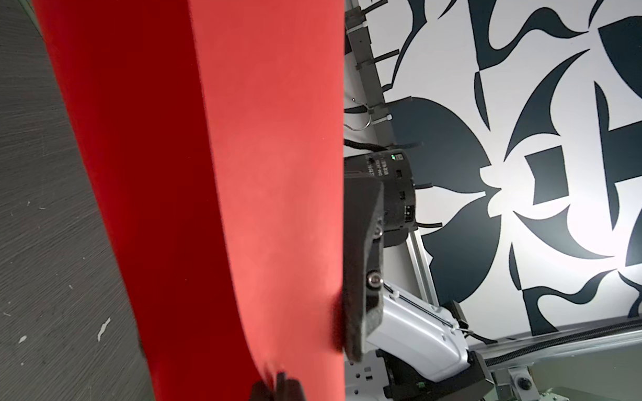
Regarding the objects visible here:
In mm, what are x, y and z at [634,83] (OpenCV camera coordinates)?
(530, -188, 689)

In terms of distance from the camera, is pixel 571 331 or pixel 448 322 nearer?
pixel 448 322

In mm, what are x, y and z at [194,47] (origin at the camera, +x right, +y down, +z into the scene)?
(-23, -26, 62)

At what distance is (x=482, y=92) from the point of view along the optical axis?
27.36 inches

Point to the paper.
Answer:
[219, 145]

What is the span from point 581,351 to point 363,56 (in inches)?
27.95

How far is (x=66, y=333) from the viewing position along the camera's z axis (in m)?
0.382

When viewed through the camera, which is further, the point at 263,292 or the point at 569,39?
the point at 569,39

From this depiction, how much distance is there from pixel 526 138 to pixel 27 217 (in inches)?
31.87

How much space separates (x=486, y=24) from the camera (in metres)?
0.667

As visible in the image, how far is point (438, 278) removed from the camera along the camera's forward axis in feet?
2.583

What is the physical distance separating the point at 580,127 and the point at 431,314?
53.3cm

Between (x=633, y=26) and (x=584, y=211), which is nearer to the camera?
(x=633, y=26)

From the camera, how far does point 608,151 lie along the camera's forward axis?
0.718 metres

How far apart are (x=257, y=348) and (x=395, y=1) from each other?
27.38 inches

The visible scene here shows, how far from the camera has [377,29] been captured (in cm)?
66.7

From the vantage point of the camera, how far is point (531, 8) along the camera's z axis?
0.660 meters

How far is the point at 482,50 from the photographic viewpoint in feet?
2.220
